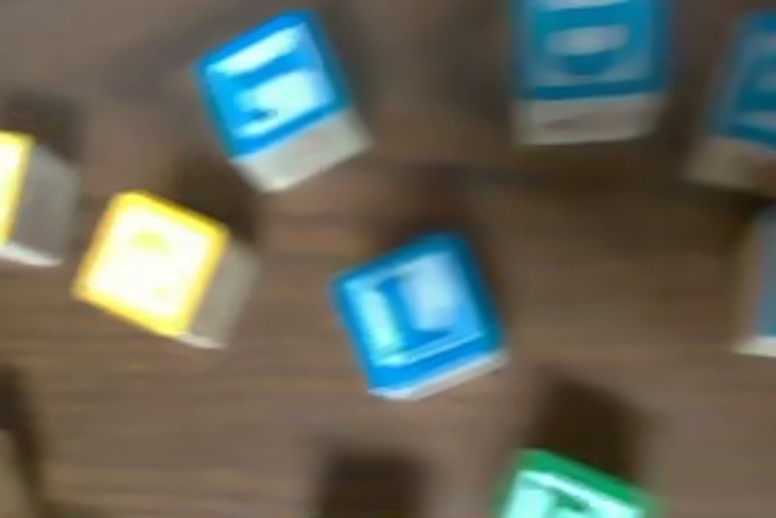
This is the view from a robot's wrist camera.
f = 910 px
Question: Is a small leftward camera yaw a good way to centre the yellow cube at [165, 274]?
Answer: yes

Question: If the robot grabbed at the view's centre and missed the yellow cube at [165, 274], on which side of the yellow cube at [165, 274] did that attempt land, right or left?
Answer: right

